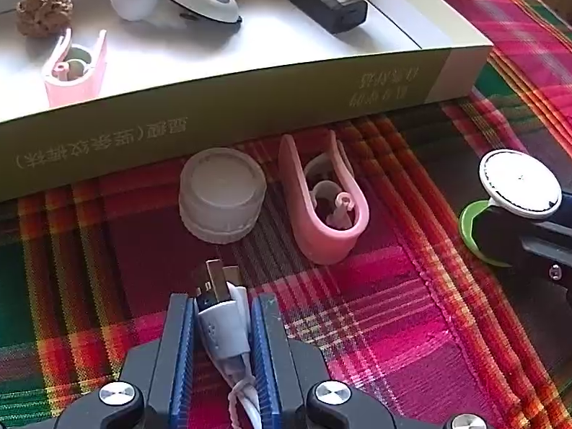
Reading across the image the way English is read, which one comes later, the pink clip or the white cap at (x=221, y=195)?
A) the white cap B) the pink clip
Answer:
B)
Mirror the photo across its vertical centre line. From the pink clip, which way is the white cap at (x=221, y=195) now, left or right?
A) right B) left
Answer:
A)
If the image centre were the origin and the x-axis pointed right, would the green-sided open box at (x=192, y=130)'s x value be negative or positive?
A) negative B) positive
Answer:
A)
